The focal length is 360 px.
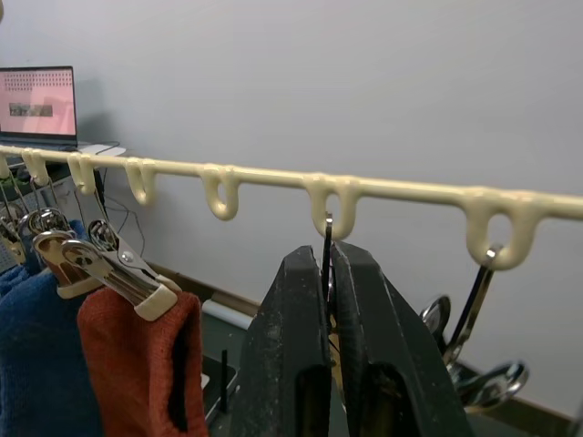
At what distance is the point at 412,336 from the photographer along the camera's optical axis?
66 millimetres

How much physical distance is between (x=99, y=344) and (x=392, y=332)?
12.2cm

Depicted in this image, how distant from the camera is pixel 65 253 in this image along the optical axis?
0.389 ft

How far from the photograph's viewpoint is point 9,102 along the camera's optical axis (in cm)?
111.6

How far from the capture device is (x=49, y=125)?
3.525 ft

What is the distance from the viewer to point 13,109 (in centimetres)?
111.6

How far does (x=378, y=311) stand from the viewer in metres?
0.069

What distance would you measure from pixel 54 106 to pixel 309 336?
1.280 m

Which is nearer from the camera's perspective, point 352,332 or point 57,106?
point 352,332

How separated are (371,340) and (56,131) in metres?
1.272

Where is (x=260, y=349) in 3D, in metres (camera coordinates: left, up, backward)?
(0.006, -0.024, -0.065)

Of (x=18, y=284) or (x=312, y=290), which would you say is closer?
(x=312, y=290)

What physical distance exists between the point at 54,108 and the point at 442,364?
51.00 inches

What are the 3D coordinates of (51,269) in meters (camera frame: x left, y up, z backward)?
(0.089, -0.020, -0.130)

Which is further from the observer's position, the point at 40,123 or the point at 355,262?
the point at 40,123

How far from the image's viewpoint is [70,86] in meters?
1.033

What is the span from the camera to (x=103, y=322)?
5.24 inches
